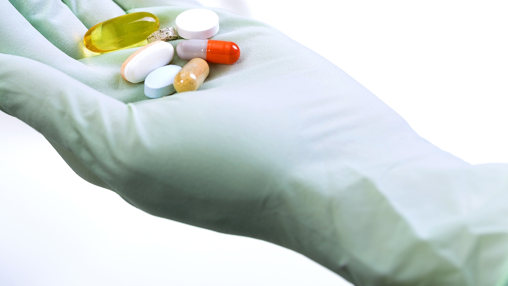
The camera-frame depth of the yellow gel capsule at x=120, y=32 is sixteen inches.
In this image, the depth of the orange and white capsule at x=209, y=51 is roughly fifteen inches.
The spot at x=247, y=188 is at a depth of fourteen inches.
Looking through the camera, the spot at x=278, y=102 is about fifteen inches away.
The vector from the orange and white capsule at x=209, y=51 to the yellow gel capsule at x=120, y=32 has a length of one inch.
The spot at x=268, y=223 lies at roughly fourteen inches from the camera.
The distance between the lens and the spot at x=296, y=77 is fifteen inches.
